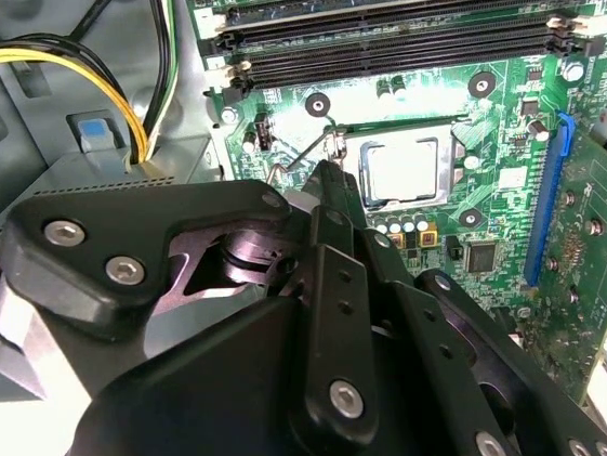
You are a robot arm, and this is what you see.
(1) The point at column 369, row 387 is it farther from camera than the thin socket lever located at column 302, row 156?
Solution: no
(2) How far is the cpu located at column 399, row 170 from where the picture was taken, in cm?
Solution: ~21.4 centimeters
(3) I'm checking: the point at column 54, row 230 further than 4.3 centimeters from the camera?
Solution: yes
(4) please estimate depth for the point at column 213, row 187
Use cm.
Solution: ~10.7 centimeters
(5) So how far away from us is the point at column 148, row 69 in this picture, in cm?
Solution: ~20.3 centimeters
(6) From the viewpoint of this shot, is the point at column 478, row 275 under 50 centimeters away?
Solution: yes
